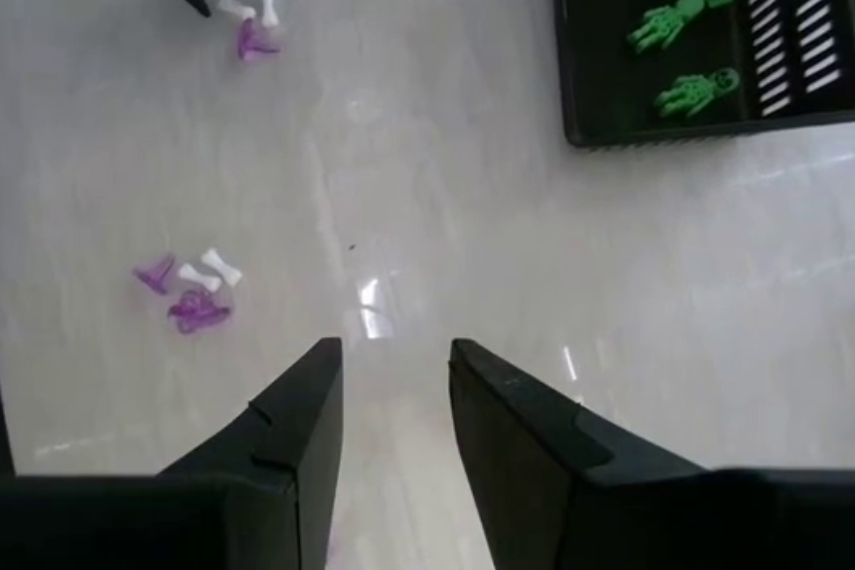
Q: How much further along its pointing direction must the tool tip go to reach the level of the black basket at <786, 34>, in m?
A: 0.156 m
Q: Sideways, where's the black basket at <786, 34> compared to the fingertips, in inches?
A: Right 7.0 in
